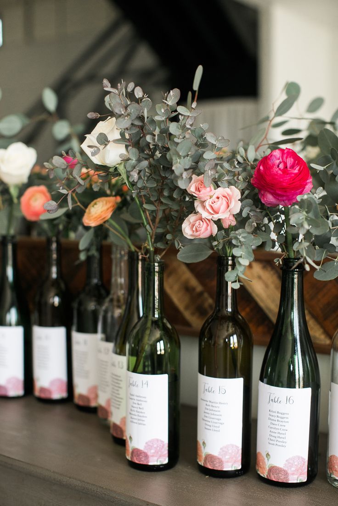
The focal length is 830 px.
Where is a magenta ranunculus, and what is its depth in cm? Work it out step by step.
Location: (282, 178)
Edges: (259, 197), (303, 160)
Apparent size = sqrt((303 - 259)^2 + (197 - 160)^2) = 57 px
Actual size: about 7.2 cm
Depth = focal length * actual size / apparent size = 830 * 7.2 / 57 = 104.8 cm
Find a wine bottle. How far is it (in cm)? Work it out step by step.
Location: (288, 392)
Edges: (286, 485), (292, 260)
Apparent size = sqrt((292 - 286)^2 + (485 - 260)^2) = 225 px
Actual size: about 30.5 cm
Depth = focal length * actual size / apparent size = 830 * 30.5 / 225 = 112.5 cm
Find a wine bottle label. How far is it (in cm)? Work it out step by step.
Location: (283, 433)
Edges: (283, 388), (283, 481)
Apparent size = 481 - 388 = 93 px
Actual size: about 12.5 cm
Depth = focal length * actual size / apparent size = 830 * 12.5 / 93 = 111.6 cm
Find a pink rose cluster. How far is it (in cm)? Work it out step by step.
Location: (210, 209)
Edges: (188, 238), (229, 186)
Apparent size = sqrt((229 - 188)^2 + (238 - 186)^2) = 66 px
Actual size: about 8.6 cm
Depth = focal length * actual size / apparent size = 830 * 8.6 / 66 = 108.2 cm
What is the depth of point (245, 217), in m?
1.115
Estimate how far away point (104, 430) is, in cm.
137.5
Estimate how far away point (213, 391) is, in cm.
115.6
